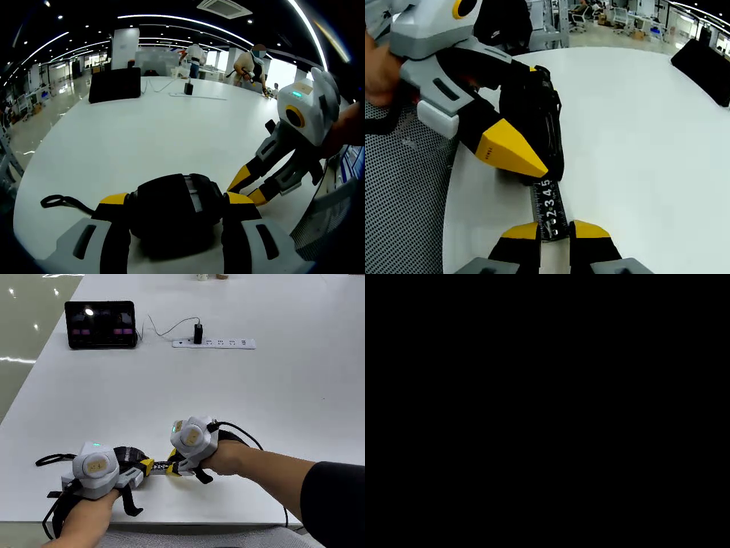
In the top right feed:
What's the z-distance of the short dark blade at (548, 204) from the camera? The short dark blade at (548, 204) sits about 4.5 inches away.
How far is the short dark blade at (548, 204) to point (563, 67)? Around 11.2 inches, point to point.
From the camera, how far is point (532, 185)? About 5.5 inches from the camera.
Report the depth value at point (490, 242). About 4.5 inches from the camera.
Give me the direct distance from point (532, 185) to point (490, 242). Just about 2.7 inches.
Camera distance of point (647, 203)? 4.8 inches, roughly.
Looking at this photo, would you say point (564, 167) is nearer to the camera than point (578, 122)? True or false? true
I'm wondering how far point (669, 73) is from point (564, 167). It comes to 15.2 inches.
